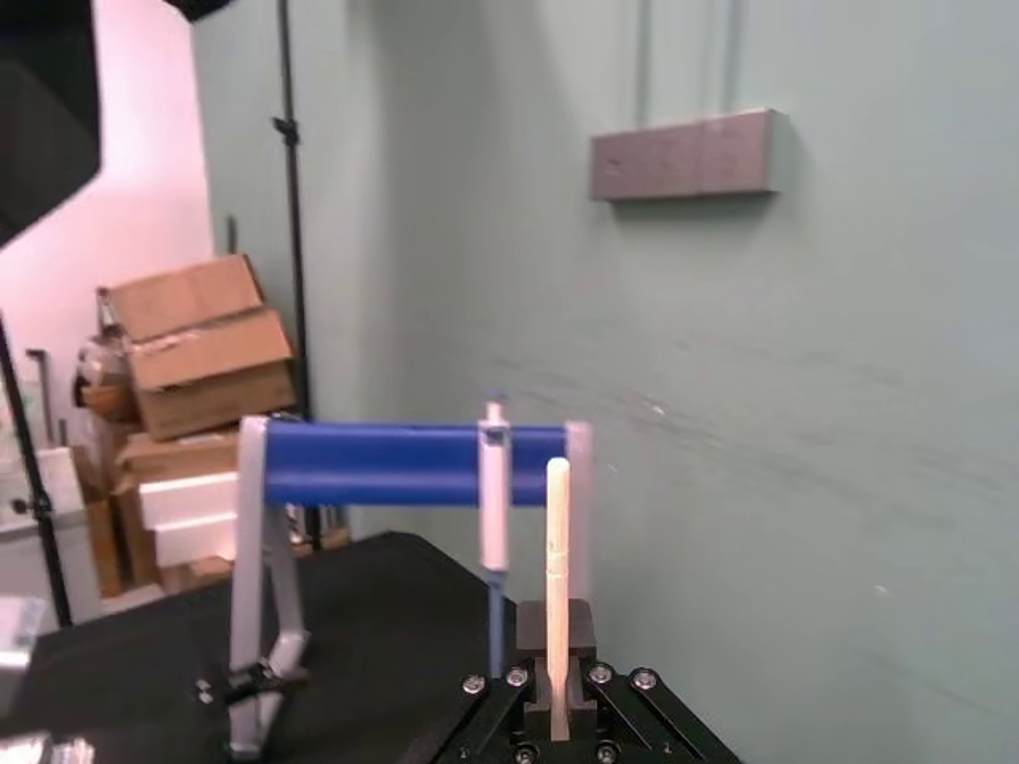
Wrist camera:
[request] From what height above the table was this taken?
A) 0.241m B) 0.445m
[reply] B
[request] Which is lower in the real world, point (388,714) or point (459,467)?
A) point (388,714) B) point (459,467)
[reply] A
